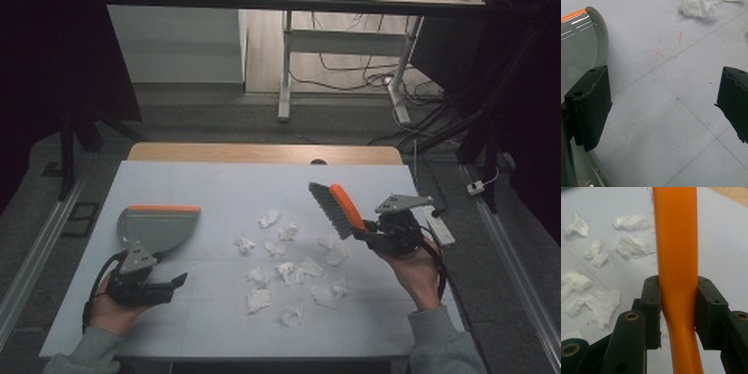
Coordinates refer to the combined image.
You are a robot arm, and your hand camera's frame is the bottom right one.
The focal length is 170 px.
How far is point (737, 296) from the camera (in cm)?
22.9
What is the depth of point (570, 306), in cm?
21.6
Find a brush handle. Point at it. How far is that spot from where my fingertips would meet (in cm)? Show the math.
Where the fingertips would meet: pixel (674, 293), depth ≈ 11.2 cm
Brush handle: pixel (675, 237), depth ≈ 8.4 cm
Forward = object depth - fingertip depth = 8.4 - 11.2 = -2.8 cm
Right of the fingertips ≈ -0.2 cm
Down from the fingertips ≈ -3.0 cm
Straight-line distance = √(forward² + right² + down²) = √((-2.8)² + (-0.2)² + (-3.0)²) = 4.1 cm
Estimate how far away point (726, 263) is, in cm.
25.6
